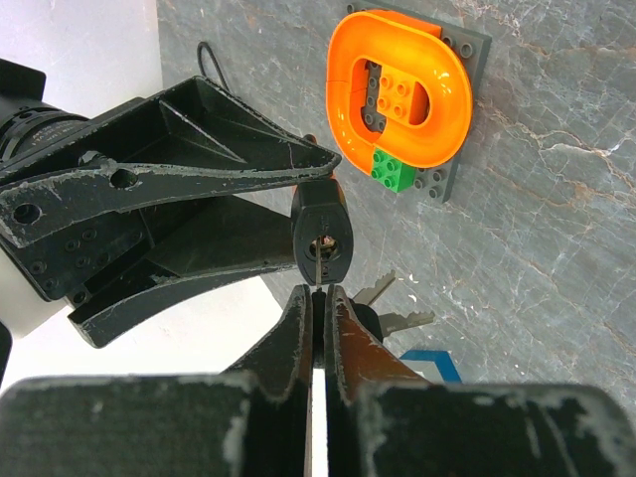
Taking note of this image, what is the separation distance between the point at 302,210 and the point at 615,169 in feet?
0.634

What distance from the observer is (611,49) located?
8.54 inches

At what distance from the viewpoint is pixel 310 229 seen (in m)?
0.166

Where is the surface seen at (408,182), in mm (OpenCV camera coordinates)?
(75, -46, 355)

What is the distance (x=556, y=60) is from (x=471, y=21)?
62mm

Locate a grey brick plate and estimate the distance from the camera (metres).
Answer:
(469, 60), 0.276 metres

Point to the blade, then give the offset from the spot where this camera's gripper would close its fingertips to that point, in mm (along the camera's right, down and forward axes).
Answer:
(319, 271), offset (0, -5, 30)

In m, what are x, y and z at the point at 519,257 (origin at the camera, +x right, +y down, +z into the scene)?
(0.150, 0.014, 0.316)

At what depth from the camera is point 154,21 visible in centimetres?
74.0

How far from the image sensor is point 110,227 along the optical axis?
18.9 cm

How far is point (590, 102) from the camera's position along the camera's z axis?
0.772ft

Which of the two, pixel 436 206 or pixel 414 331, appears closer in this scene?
pixel 436 206

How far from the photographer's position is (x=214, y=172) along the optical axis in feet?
0.533

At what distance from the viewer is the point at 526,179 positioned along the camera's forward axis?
0.286 metres

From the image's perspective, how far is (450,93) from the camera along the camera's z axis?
27.5 centimetres

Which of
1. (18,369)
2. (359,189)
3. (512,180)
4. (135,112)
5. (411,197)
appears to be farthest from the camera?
(18,369)

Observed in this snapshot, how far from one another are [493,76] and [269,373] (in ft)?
0.875

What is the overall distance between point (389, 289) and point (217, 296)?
16.54 inches

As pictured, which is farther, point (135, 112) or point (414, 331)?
point (414, 331)
